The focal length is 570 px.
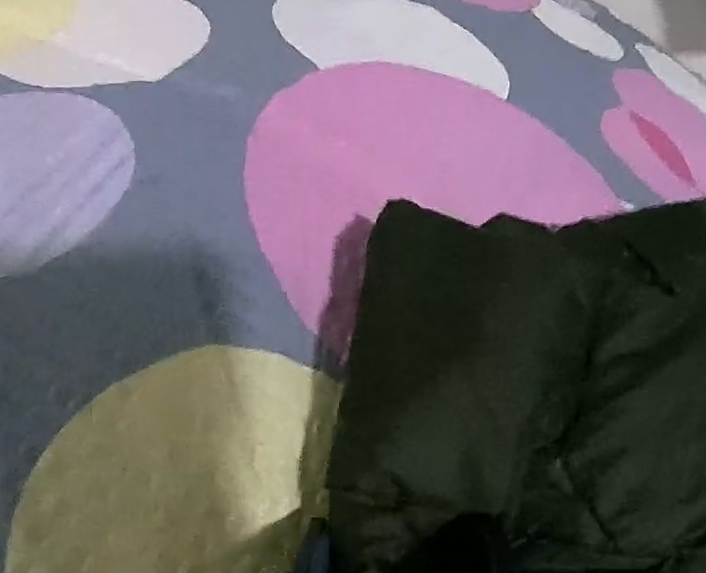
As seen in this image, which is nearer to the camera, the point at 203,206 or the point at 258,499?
the point at 258,499

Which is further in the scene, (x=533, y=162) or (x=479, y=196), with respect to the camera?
(x=533, y=162)

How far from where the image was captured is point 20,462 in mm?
92

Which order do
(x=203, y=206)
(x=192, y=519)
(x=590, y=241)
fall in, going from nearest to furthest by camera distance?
(x=192, y=519)
(x=203, y=206)
(x=590, y=241)

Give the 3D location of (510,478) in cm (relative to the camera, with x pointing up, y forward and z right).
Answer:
(-4.1, 11.6, 3.4)

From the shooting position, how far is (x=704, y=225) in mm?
199

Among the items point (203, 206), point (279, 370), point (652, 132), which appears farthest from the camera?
point (652, 132)

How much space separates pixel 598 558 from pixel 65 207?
0.512ft

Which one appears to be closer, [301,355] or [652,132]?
[301,355]

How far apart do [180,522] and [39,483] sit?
0.028 m

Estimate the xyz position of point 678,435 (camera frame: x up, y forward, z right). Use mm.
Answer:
(-38, 136, 89)

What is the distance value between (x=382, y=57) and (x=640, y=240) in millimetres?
130

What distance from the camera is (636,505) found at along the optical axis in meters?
0.123

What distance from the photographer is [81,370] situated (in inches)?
4.27

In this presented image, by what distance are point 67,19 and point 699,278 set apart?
9.99 inches

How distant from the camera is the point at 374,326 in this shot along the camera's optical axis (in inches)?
5.05

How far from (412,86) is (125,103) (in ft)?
0.379

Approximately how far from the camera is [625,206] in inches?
9.26

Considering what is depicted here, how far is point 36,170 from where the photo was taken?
0.138 meters

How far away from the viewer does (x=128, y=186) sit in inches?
5.66

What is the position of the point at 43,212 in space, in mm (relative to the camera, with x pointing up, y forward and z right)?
(22, 130, -77)

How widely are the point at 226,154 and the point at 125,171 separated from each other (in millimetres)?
31

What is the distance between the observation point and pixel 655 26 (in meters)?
0.537
